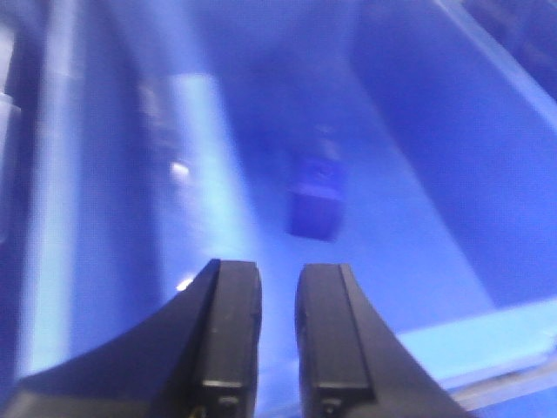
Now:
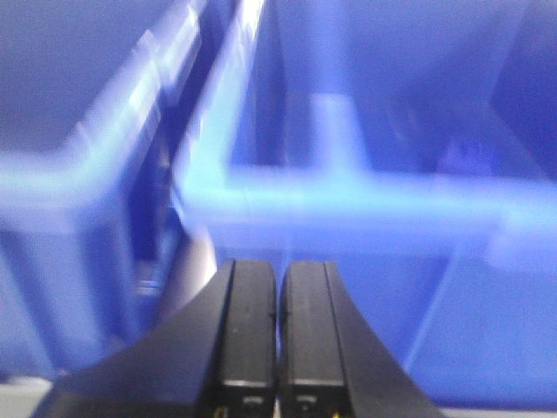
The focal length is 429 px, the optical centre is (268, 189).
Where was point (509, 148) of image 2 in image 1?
[366, 116]
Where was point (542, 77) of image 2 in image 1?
[389, 46]
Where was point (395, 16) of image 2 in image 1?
out of view
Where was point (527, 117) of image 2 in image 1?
[380, 83]
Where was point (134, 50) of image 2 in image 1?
out of view
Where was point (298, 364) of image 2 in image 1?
on the gripper
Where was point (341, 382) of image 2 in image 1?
on the gripper
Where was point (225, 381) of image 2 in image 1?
on the gripper
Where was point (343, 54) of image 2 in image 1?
[196, 32]
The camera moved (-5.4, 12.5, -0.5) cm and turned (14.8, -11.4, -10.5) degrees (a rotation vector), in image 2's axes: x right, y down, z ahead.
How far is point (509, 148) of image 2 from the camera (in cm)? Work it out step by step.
Same point in image 1: (366, 116)
Lens distortion: small
Without the rotation = (366, 116) rotated by (-14.8, 11.4, 10.5) degrees = (463, 255)
Disparity in y = 255 − 148 = 107 px
Pixels from centre = 255 − 189 = 66 px
Depth = (focal length × move down − pixels from centre × move ahead) ÷ disparity = (429 × 12.5 − 66 × (-0.5)) ÷ 107 = (5362.5 − (-33)) ÷ 107 = 5395.5 ÷ 107 = 50.4 cm
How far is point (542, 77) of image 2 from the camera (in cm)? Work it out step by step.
Same point in image 1: (389, 46)
Lens distortion: small
Without the rotation = (389, 46) rotated by (-14.8, 11.4, 10.5) degrees = (495, 188)
Disparity in y = 188 − 77 = 111 px
Pixels from centre = 188 − 189 = -1 px
Depth = (focal length × move down − pixels from centre × move ahead) ÷ disparity = (429 × 12.5 − (-1) × (-0.5)) ÷ 111 = (5362.5 − 0.5) ÷ 111 = 5362 ÷ 111 = 48.3 cm
